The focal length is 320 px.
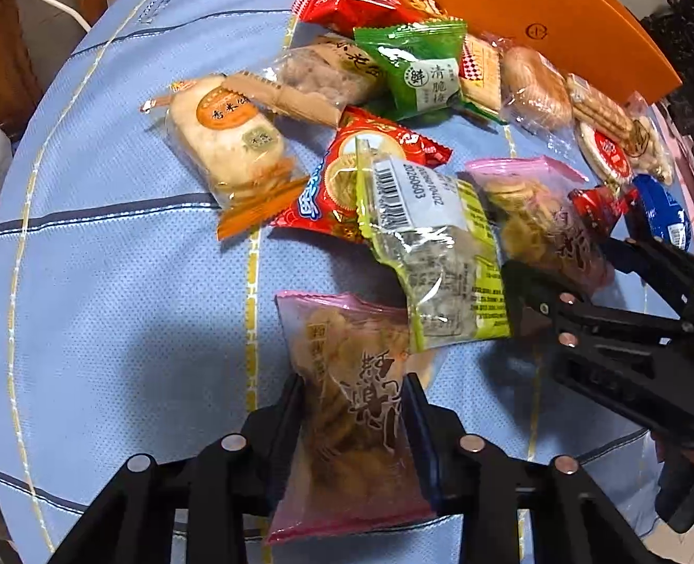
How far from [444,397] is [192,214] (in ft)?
0.51

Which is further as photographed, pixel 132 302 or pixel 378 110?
pixel 378 110

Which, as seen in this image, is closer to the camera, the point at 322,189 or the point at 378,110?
the point at 322,189

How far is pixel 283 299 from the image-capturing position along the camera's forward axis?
0.456 ft

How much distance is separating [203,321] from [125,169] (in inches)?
3.98

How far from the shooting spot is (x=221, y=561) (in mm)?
39

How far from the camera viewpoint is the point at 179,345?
0.13m

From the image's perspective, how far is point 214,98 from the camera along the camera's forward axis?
0.14 metres

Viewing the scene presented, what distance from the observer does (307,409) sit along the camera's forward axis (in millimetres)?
116

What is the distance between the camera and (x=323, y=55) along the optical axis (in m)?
0.15

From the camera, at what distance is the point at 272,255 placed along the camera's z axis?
147 millimetres

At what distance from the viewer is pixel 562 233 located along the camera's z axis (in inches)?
5.44

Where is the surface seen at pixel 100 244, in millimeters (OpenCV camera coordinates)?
(-129, -22, 131)

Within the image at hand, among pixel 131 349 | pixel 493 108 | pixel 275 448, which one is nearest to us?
pixel 275 448

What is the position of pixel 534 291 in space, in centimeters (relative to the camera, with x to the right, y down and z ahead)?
(8.5, 0.3, 12.9)

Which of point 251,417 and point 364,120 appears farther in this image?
point 364,120

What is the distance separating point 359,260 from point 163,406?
0.12 metres

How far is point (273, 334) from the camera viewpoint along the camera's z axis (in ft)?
0.46

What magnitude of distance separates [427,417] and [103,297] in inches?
6.09

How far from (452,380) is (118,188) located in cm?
20.5

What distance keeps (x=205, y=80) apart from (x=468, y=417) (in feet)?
0.74

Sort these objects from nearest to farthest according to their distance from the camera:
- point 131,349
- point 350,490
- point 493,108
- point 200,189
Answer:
1. point 350,490
2. point 131,349
3. point 200,189
4. point 493,108

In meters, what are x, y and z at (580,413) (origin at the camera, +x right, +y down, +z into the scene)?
(0.157, 0.085, 0.160)
